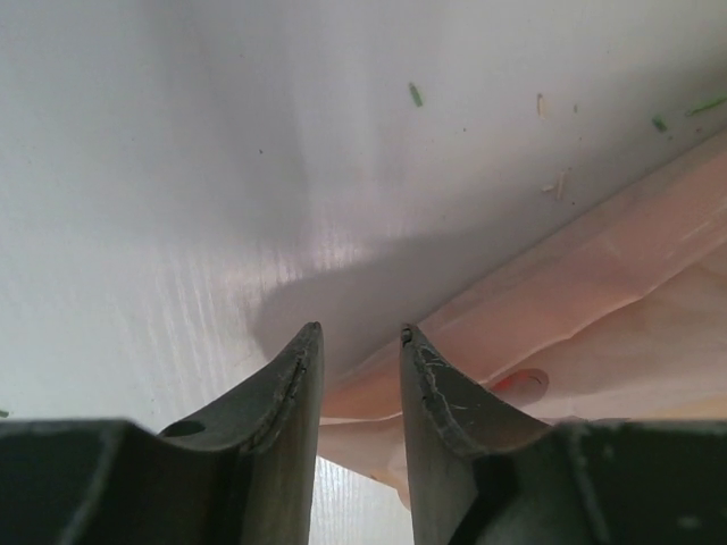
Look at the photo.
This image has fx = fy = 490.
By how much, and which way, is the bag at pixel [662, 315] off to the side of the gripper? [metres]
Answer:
0.087 metres to the right
